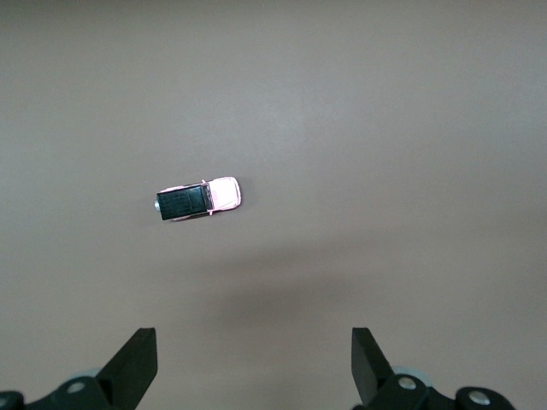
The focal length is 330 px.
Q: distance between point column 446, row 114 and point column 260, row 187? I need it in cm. Straight line: 32.7 centimeters.
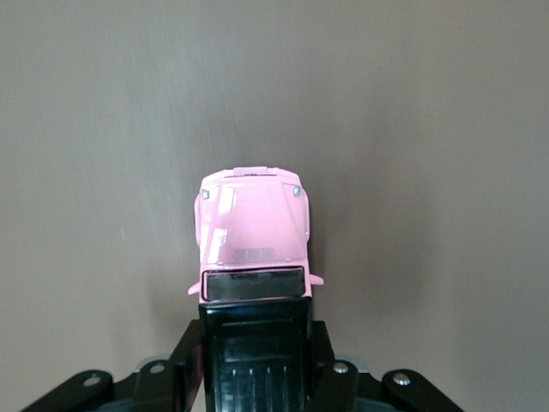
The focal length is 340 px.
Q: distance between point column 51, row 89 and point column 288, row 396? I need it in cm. Straight line: 17.4 centimeters.
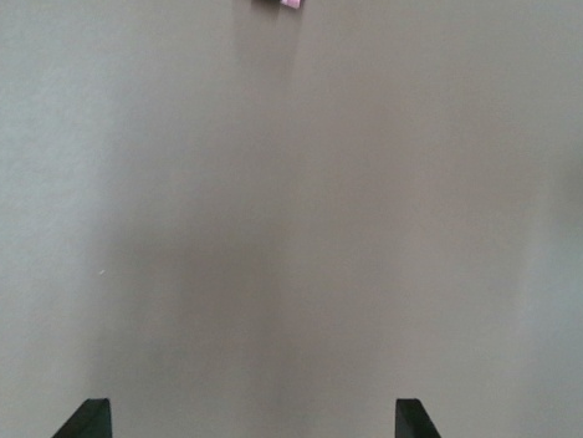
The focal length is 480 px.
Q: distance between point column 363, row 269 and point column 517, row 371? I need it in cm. Straight line: 19.7 centimeters.
